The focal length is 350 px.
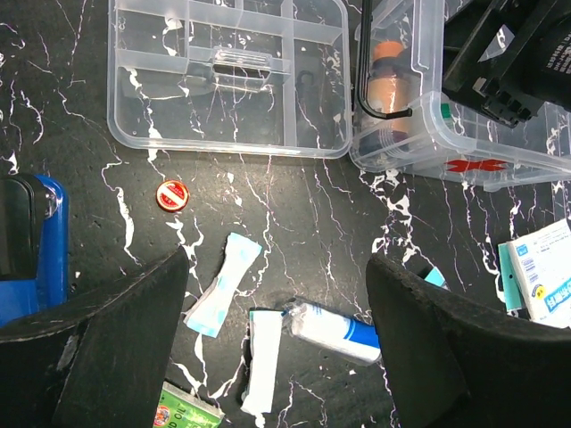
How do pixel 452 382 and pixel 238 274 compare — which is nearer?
pixel 452 382

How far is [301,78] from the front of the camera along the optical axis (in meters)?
0.33

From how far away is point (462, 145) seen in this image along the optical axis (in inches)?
9.49

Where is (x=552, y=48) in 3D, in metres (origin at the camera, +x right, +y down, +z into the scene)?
(0.181, -0.111, 0.229)

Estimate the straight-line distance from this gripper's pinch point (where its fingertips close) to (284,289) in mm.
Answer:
175

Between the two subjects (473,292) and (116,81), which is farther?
(473,292)

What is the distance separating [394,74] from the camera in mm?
280

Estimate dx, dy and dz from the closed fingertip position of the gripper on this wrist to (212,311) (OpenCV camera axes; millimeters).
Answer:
(-53, 60, 141)

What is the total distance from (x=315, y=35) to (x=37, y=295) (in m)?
0.32

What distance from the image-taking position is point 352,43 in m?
0.36

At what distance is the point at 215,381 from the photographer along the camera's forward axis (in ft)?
0.96

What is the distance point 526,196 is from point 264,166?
1.095 ft

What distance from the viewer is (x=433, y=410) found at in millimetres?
83

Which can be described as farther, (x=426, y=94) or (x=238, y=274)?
(x=238, y=274)

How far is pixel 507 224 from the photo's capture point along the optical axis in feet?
1.35

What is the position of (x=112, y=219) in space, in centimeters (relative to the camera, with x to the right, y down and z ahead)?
(-13.2, 0.3, 27.5)

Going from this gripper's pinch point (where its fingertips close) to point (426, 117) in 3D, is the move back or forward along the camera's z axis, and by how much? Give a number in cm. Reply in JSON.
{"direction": "forward", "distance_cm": 9.2}

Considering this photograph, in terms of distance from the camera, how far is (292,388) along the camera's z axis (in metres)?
0.32

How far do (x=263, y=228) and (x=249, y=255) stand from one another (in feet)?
0.09

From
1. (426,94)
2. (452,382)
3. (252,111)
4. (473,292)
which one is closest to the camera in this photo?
(452,382)

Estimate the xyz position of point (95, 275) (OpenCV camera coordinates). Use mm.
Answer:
(-142, 46, 269)

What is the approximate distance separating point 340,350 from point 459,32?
0.28 m

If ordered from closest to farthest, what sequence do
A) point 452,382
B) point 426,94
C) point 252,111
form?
1. point 452,382
2. point 426,94
3. point 252,111

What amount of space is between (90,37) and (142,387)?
28.4cm

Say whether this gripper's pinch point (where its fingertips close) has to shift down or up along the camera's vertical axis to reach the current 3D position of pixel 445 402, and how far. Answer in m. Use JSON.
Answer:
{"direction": "down", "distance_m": 0.022}

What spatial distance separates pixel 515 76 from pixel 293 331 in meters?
0.26

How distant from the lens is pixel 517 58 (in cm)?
23.7
